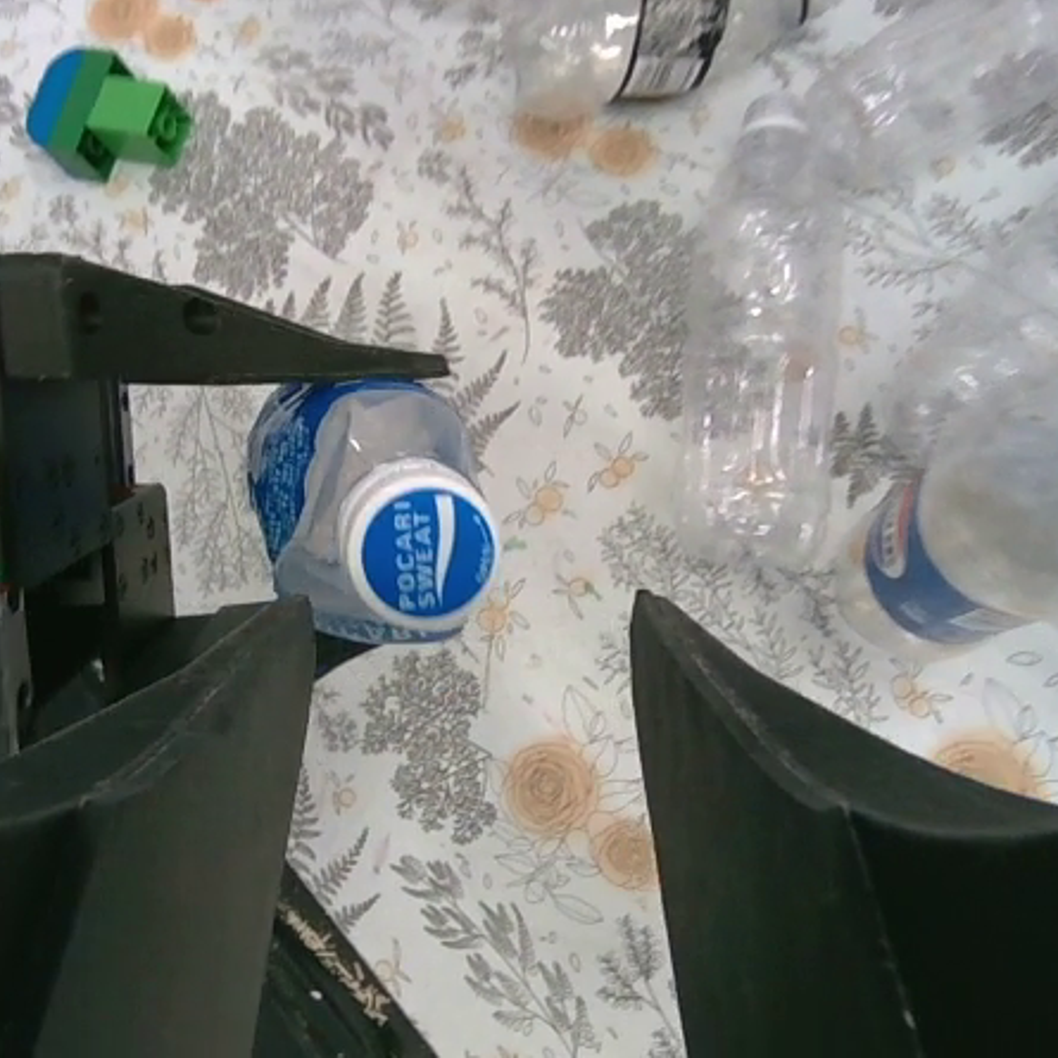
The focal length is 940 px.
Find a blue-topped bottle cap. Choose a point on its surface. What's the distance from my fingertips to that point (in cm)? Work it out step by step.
Where the fingertips would meet: pixel (472, 618), depth ≈ 14.9 cm
Blue-topped bottle cap: pixel (419, 533), depth ≈ 16.9 cm
Forward = object depth - fingertip depth = 16.9 - 14.9 = 2.0 cm
Right of the fingertips ≈ -1.0 cm
Down from the fingertips ≈ -1.3 cm
Total distance = √(forward² + right² + down²) = √(2.0² + (-1.0)² + (-1.3)²) = 2.6 cm
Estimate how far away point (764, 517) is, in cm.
41.1
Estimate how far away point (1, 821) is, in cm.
6.0
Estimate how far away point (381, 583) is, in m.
0.170
